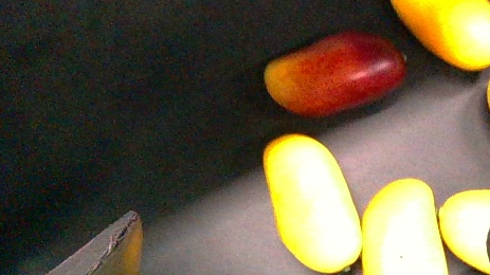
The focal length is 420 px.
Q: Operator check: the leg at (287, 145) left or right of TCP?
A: Leg not found
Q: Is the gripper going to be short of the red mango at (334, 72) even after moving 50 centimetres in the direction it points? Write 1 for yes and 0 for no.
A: 0
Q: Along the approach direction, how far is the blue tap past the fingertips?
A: No blue tap visible
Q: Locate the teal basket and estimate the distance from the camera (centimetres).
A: Not visible
